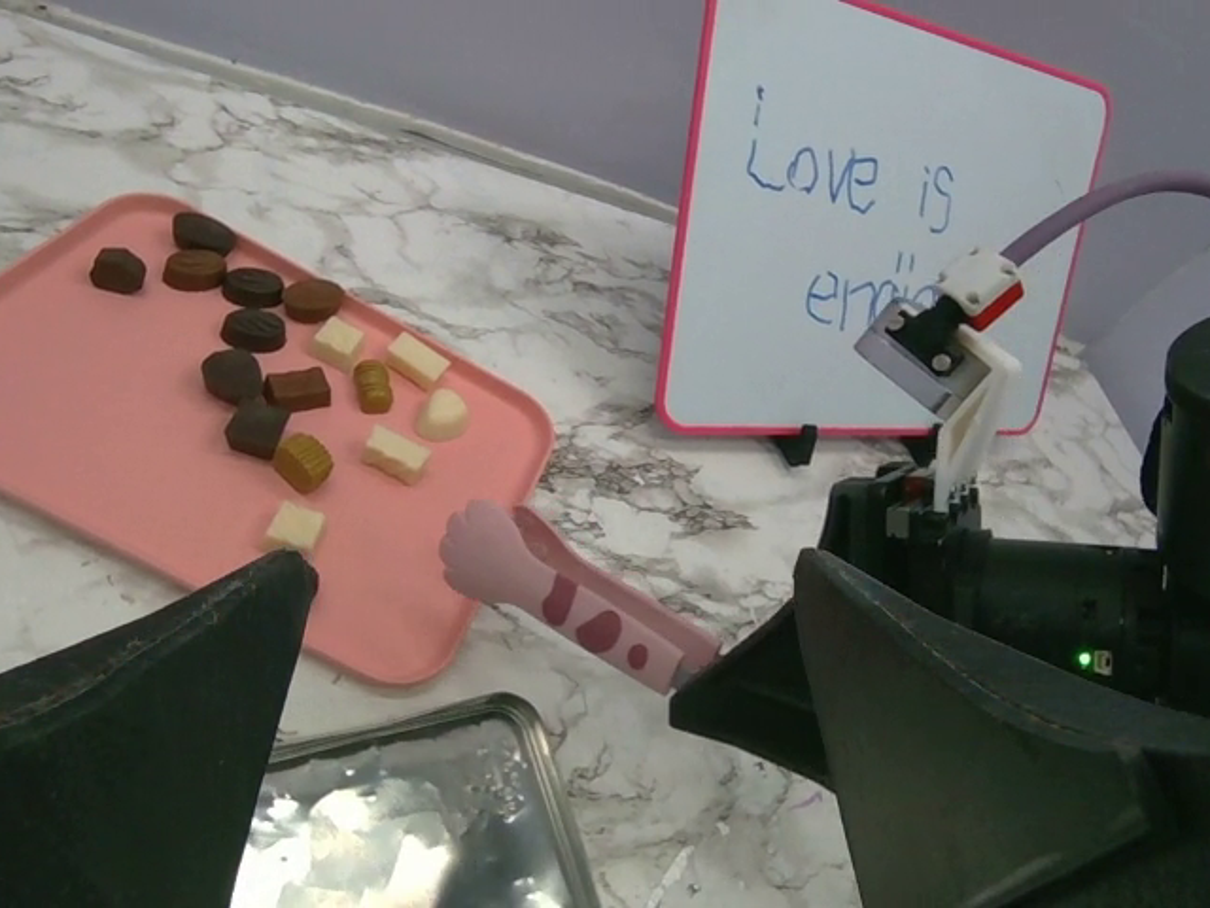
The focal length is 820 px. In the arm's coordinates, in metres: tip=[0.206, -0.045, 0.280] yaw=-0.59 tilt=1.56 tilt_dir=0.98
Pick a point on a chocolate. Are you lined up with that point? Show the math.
Chocolate: pixel (254, 330)
Spot straight below the gripper: (310, 883)
Gap right in the image ≈ -0.092 m
Gap up in the image ≈ 0.280 m
Image right, in the arm's axes = (cos(yaw), sin(yaw)) = (cos(-0.59), sin(-0.59)) = (0.831, -0.556)
Image up, in the arm's axes = (-sin(yaw), cos(yaw)) = (0.556, 0.831)
Move = gap right × image right + gap up × image up = -0.092 × (0.831, -0.556) + 0.280 × (0.556, 0.831) = (0.079, 0.284) m
Target = tip + move = (0.206, -0.045) + (0.079, 0.284) = (0.285, 0.239) m
Distance to move = √(0.079² + 0.284²) = 0.295 m
Lined up (within 0.02 m)? 0.295 ≥ 0.02, so no
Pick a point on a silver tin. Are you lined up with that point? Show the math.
Silver tin: pixel (411, 818)
Spot straight below the gripper: (310, 883)
Gap right in the image ≈ 0.039 m
Gap up in the image ≈ 0.030 m
Image right, in the arm's axes = (cos(yaw), sin(yaw)) = (cos(-0.59), sin(-0.59)) = (0.831, -0.556)
Image up, in the arm's axes = (-sin(yaw), cos(yaw)) = (0.556, 0.831)
Move = gap right × image right + gap up × image up = 0.039 × (0.831, -0.556) + 0.030 × (0.556, 0.831) = (0.049, 0.003) m
Target = tip + move = (0.206, -0.045) + (0.049, 0.003) = (0.255, -0.042) m
Distance to move = √(0.049² + 0.003²) = 0.049 m
Lined up (within 0.02 m)? 0.049 ≥ 0.02, so no
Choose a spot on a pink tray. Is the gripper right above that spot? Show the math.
Pink tray: pixel (36, 388)
Spot straight below the gripper: (310, 883)
Gap right in the image ≈ -0.181 m
Gap up in the image ≈ 0.212 m
Image right, in the arm's axes = (cos(yaw), sin(yaw)) = (cos(-0.59), sin(-0.59)) = (0.831, -0.556)
Image up, in the arm's axes = (-sin(yaw), cos(yaw)) = (0.556, 0.831)
Move = gap right × image right + gap up × image up = -0.181 × (0.831, -0.556) + 0.212 × (0.556, 0.831) = (-0.033, 0.277) m
Target = tip + move = (0.206, -0.045) + (-0.033, 0.277) = (0.173, 0.232) m
Distance to move = √((-0.033)² + 0.277²) = 0.279 m
Lined up (within 0.02 m)? 0.279 ≥ 0.02, so no
